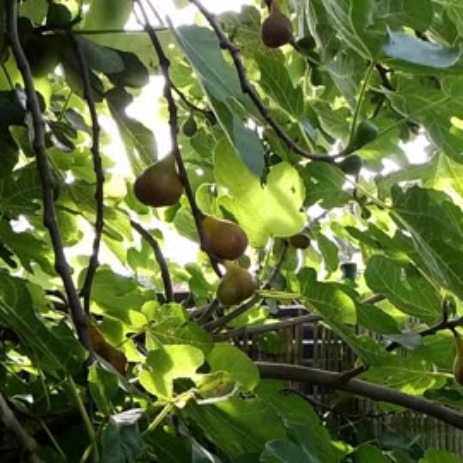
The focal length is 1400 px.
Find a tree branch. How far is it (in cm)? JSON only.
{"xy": [95, 170], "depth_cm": 157.3}
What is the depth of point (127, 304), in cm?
159.4
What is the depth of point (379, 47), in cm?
134.6
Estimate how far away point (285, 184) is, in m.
1.502
